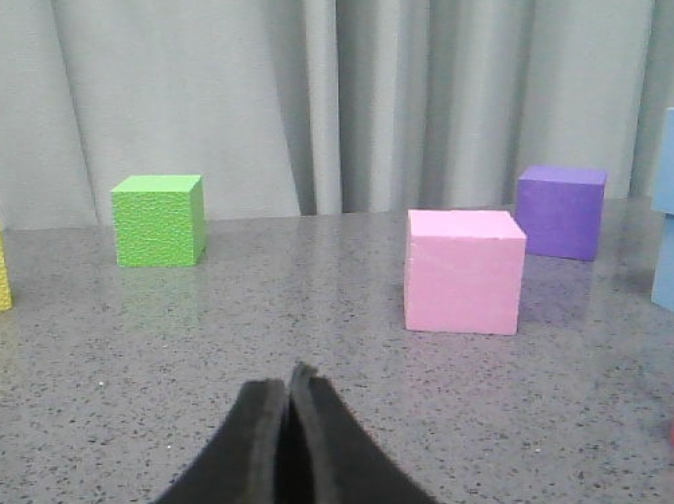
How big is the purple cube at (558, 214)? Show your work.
Physical size: about 7.1 cm
Edges: (554, 255), (563, 168)
Size in the image = sqrt((563 - 554)^2 + (255 - 168)^2) = 87 px
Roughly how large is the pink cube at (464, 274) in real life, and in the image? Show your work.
Physical size: about 7.7 cm
Edges: (462, 331), (467, 210)
Size in the image = sqrt((467 - 462)^2 + (331 - 210)^2) = 121 px
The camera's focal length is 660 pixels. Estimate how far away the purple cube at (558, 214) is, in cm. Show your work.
Depth = focal length * physical size / size in the image = 660 * 7.1 / 87 = 53.9 cm
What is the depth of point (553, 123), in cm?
69.1
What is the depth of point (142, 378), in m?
0.34
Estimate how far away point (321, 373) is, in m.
0.34
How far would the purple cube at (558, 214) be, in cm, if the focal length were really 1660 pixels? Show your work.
Depth = focal length * physical size / size in the image = 1660 * 7.1 / 87 = 135.5 cm
